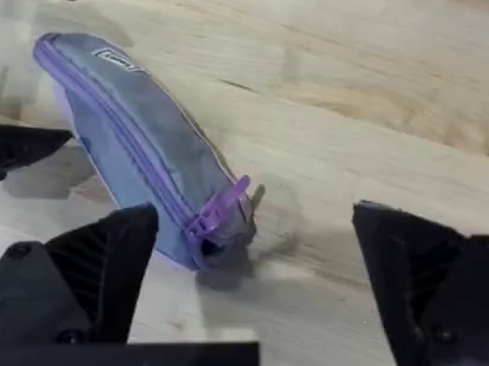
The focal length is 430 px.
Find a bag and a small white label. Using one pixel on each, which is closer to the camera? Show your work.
Bag: pixel (161, 169), depth ≈ 28.5 cm
Small white label: pixel (103, 53), depth ≈ 32.5 cm
Depths: 28.5 < 32.5
Answer: bag
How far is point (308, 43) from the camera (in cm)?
38.5
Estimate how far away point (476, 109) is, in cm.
36.3
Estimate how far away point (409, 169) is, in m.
0.360
